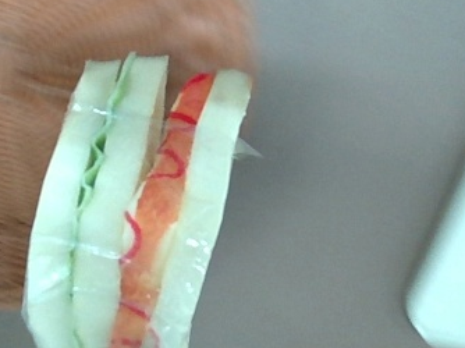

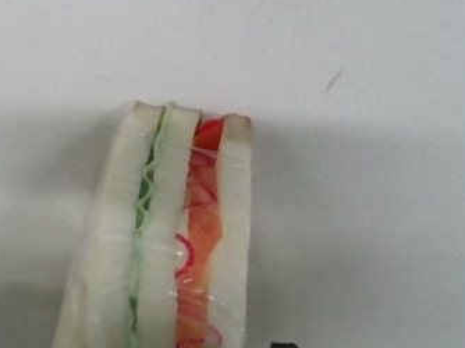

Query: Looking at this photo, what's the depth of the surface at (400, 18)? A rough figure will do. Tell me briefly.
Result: Close to 214 mm.
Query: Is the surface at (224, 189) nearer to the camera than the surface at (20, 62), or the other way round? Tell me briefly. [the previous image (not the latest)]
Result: That would be the surface at (224, 189).
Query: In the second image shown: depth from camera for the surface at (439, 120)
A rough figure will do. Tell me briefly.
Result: The depth is 227 mm.
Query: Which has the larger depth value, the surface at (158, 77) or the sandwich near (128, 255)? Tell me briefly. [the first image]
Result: The surface at (158, 77) is further away.
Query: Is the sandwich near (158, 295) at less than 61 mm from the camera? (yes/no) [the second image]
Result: No.
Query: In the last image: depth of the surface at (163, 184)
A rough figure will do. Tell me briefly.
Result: Roughly 162 mm.
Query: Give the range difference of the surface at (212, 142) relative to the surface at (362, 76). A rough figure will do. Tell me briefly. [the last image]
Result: Something like -29 mm.
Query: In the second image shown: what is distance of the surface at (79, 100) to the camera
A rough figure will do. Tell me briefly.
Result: Somewhere near 194 mm.
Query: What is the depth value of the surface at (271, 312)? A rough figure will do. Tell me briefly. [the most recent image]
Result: Its depth is about 232 mm.
